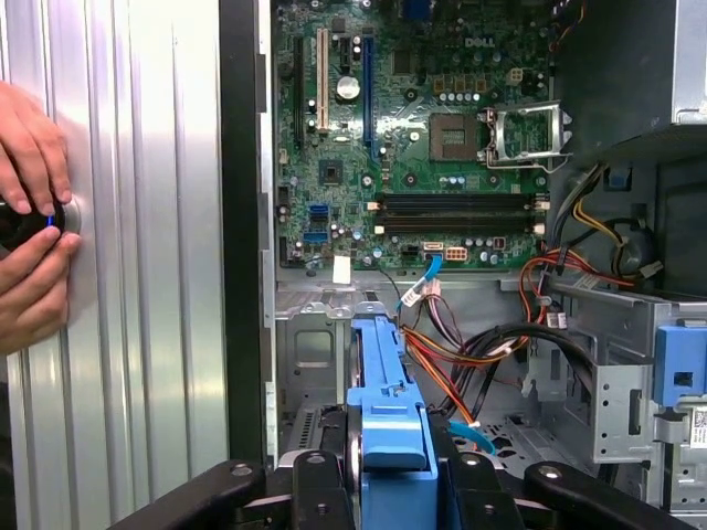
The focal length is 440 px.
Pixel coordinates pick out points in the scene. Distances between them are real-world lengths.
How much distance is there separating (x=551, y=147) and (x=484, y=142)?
5.7 cm

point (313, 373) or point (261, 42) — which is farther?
point (313, 373)

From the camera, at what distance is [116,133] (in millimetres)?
406

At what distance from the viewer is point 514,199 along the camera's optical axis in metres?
0.391

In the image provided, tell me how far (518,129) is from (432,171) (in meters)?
0.086

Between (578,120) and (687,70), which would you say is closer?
(687,70)

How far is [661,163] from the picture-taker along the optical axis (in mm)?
395

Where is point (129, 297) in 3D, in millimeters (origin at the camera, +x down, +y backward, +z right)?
(26, -417, -214)

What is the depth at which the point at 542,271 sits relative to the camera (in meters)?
0.392

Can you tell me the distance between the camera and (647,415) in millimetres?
262

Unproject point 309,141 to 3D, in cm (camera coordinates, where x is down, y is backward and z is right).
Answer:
(-11.5, -39.1, -3.9)

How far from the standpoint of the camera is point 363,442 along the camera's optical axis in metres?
0.114

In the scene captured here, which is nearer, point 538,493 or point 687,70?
point 538,493

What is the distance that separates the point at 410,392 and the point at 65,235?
383 mm

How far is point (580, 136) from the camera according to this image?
353 millimetres

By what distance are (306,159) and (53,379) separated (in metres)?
0.323

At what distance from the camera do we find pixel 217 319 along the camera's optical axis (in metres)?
0.421
